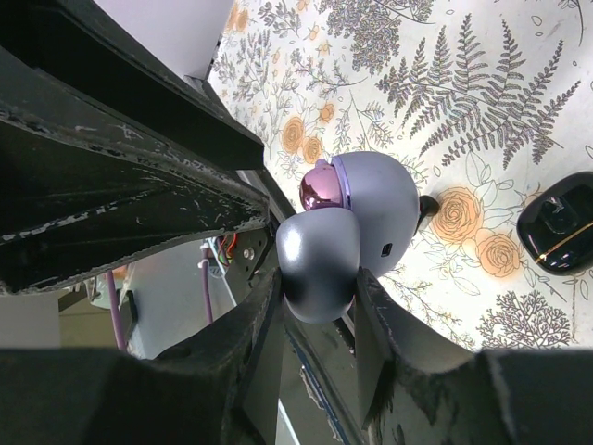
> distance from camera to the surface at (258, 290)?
11.8 cm
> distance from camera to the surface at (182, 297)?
64.3 cm
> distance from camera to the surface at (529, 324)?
22.6 cm
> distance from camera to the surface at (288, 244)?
12.1 cm
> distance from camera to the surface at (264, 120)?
47.9 cm
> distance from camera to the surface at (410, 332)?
8.4 cm
